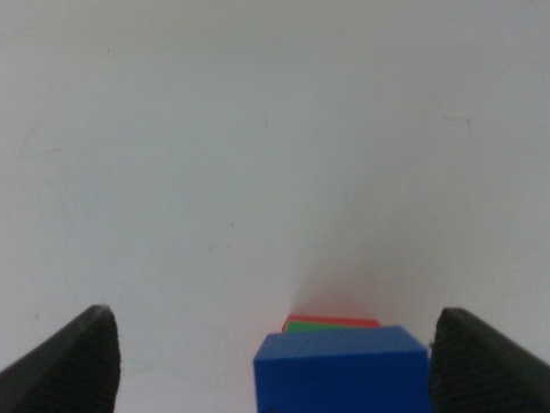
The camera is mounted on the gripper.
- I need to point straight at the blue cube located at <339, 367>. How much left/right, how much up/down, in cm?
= right by 2.4 / down by 3.1
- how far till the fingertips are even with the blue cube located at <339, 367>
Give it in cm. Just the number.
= 3.5
